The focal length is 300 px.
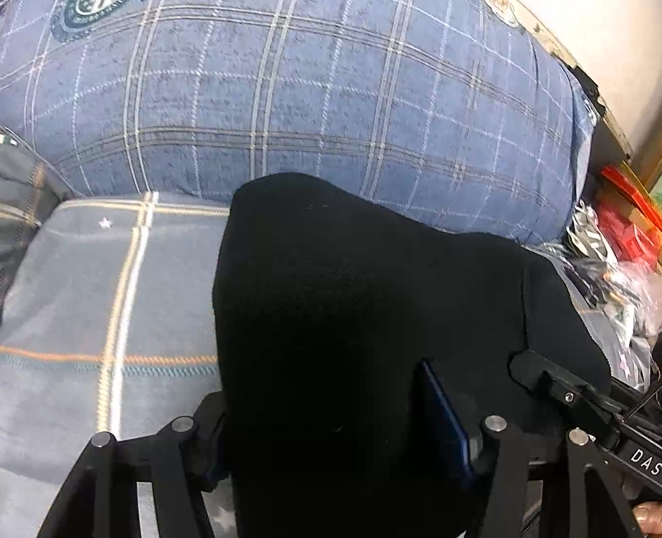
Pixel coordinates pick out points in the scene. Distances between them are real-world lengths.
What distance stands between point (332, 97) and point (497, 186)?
34.6cm

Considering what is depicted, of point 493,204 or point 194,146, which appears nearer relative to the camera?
point 194,146

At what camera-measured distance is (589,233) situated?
59.2 centimetres

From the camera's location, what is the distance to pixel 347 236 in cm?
12.1

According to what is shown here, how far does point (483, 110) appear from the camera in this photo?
0.406 metres

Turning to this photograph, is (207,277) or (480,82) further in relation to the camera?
(480,82)

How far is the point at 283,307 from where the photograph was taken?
96mm

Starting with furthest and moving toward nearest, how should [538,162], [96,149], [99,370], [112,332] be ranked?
1. [538,162]
2. [96,149]
3. [112,332]
4. [99,370]

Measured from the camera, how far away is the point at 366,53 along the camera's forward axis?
12.43 inches

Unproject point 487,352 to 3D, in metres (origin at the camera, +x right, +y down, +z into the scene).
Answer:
(0.078, 0.041, 0.131)

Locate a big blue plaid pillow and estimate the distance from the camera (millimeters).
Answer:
[318, 75], 313 millimeters

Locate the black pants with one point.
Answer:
(357,321)

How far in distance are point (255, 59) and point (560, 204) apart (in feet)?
2.394

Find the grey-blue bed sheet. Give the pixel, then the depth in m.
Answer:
[92,326], 0.184 m

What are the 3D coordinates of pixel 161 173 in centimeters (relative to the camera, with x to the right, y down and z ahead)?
(-20.7, -11.9, 31.4)

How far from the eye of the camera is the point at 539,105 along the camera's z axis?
0.434 meters

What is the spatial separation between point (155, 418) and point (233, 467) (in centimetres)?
13.4

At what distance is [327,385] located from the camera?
0.300 ft

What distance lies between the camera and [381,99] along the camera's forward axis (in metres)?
0.353

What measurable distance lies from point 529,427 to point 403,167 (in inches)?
14.85
